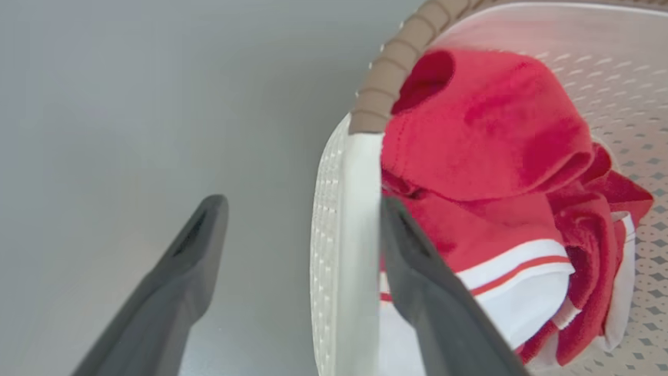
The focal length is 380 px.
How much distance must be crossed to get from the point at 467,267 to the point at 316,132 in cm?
13.8

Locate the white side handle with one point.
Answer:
(353, 267)

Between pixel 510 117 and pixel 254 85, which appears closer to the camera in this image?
pixel 510 117

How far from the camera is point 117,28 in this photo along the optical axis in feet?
0.692

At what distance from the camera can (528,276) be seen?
14.7 cm

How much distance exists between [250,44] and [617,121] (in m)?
0.228

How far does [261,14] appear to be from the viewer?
231mm

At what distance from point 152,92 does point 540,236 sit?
215mm

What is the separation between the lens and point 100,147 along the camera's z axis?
208mm

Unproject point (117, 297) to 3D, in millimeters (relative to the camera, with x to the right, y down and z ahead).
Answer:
(-128, 65, 208)

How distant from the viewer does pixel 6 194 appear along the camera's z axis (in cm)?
19.2

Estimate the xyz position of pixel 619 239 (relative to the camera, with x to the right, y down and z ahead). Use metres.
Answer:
(0.171, 0.031, 0.241)

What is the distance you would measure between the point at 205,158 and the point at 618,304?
279 millimetres

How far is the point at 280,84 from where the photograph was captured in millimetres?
236

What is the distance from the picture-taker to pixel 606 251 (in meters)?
0.214

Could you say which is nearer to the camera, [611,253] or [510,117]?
[510,117]

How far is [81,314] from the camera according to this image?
20.2cm

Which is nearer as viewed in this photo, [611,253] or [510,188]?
[510,188]
